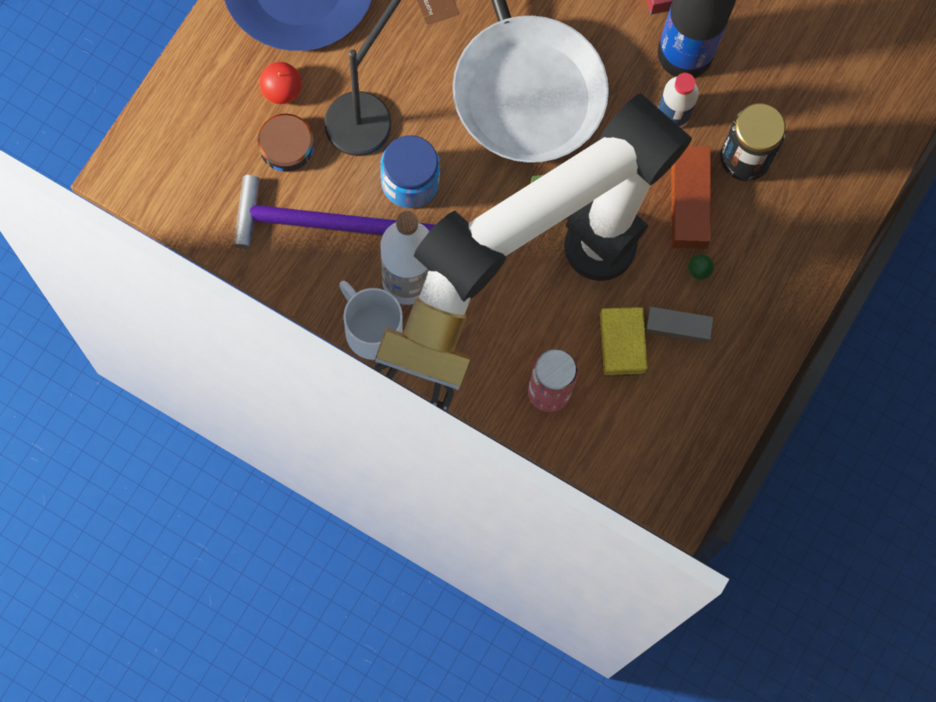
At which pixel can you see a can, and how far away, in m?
(285, 142), 2.999 m

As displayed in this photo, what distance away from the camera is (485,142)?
301.3 centimetres

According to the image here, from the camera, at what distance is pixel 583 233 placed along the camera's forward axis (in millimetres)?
2882

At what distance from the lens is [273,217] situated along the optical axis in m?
2.982

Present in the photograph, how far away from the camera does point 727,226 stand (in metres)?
3.024

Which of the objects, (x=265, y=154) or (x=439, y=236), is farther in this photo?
(x=265, y=154)

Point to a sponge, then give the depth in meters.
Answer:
(623, 342), 2.939 meters

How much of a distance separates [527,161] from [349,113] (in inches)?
11.36

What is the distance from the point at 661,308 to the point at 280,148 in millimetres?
628

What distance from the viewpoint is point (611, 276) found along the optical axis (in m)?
2.978

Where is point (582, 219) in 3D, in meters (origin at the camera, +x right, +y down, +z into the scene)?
(0.167, -0.192, 2.871)

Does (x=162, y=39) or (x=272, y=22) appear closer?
(x=272, y=22)

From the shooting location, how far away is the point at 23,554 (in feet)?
12.063

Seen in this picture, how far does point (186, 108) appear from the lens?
9.987ft

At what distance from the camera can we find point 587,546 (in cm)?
253.9

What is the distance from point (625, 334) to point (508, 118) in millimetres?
393

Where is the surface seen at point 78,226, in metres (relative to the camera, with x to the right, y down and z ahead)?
(-0.494, -0.158, 2.492)

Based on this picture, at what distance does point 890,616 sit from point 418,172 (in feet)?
4.562
